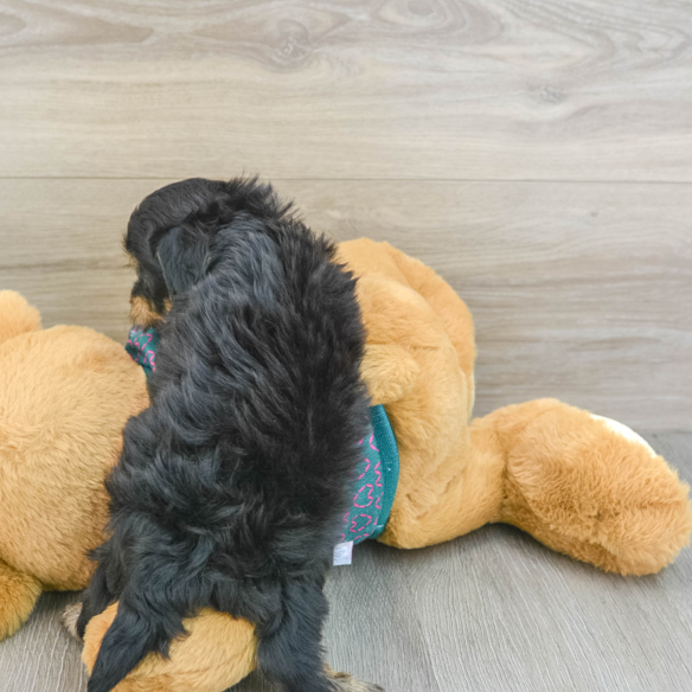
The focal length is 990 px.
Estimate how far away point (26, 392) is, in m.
0.609
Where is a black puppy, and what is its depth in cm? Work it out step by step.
Pixel: (232, 440)
Edges: (242, 184), (261, 667)
Apparent size = √((261 − 242)² + (667 − 184)²) = 483 px
True size ≈ 26.0 cm
Depth = focal length × true size / apparent size = 990 × 26.0 / 483 = 53.3 cm
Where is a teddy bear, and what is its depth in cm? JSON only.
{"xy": [87, 398], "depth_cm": 61.3}
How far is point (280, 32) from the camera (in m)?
0.732
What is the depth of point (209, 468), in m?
0.520
